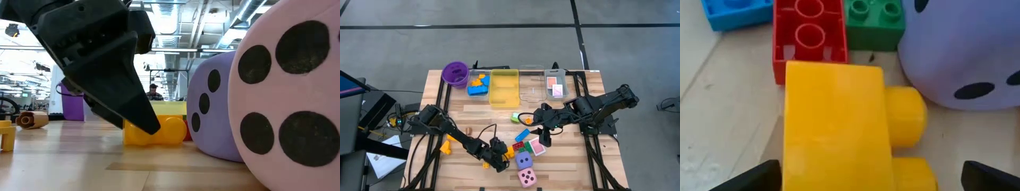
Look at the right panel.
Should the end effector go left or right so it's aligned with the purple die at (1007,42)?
Right.
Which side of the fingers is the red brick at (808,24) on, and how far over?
Left by 1.1 inches.
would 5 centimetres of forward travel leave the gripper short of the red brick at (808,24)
Nope.
